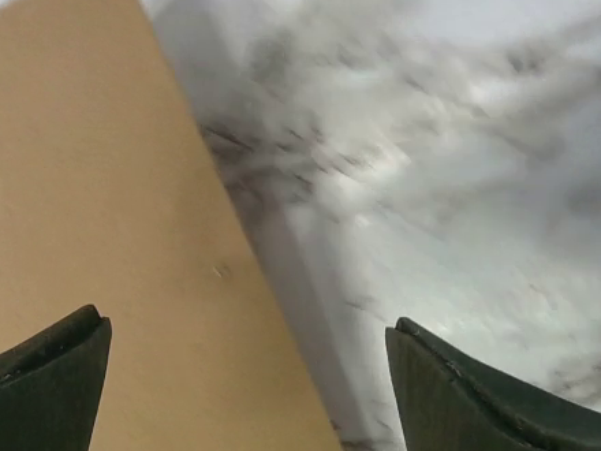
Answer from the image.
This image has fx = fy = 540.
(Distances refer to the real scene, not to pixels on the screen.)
A straight line from the spot at pixel <359, 427> to the spot at pixel <542, 416> would be 0.17 m long.
In camera coordinates, the spot at pixel <275, 194> has a depth of 0.22 m.
From where the picture was taken, the spot at pixel <359, 427> is about 0.24 m away.
Depth comparison of the spot at pixel <515, 298> and the spot at pixel <542, 416>: the farther is the spot at pixel <515, 298>.
The spot at pixel <209, 207> appears at a camera distance of 0.19 m.
From where the picture was taken, the spot at pixel <342, 245> is about 0.21 m away.
In this image, the depth of the spot at pixel <392, 131> is roughly 0.19 m.
